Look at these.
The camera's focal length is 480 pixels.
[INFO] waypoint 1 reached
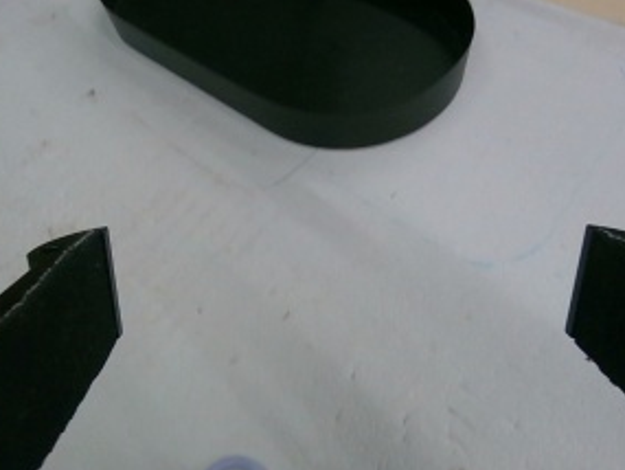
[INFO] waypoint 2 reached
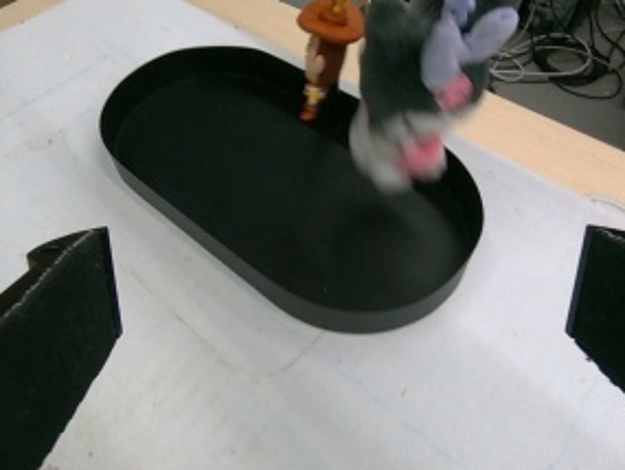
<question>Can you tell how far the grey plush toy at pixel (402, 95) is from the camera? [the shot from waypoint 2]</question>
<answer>Depth: 25.4 cm.</answer>
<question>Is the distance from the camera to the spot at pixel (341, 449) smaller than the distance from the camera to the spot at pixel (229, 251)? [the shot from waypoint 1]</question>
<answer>Yep.</answer>
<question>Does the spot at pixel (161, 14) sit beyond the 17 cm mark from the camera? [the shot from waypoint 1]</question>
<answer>Yep.</answer>
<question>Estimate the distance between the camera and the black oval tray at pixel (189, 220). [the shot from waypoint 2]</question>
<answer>Its depth is about 29.3 cm.</answer>
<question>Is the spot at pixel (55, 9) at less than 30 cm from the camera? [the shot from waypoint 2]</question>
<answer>Nope.</answer>
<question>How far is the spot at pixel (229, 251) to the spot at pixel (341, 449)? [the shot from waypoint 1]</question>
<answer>The distance is about 11.0 cm.</answer>
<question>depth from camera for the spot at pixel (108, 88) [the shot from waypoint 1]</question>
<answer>The depth is 32.9 cm.</answer>
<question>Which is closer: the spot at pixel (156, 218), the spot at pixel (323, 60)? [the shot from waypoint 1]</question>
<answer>The spot at pixel (156, 218) sits closer.</answer>
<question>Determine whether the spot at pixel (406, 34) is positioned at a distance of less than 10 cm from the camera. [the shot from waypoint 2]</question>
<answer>Nope.</answer>
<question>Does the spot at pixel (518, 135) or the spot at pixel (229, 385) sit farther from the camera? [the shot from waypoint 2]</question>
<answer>The spot at pixel (518, 135) is further away.</answer>
